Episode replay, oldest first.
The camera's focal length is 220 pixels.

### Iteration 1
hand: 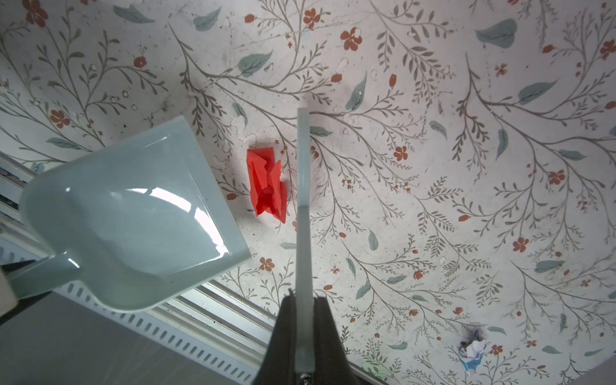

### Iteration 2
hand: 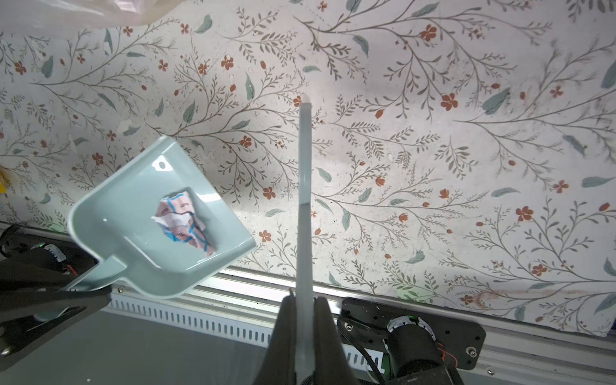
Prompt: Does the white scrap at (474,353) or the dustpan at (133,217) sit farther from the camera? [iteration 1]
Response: white scrap

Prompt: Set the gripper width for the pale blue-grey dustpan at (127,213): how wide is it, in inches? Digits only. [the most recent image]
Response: 6.0

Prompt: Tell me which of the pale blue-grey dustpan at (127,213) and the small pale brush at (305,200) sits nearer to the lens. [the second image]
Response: small pale brush

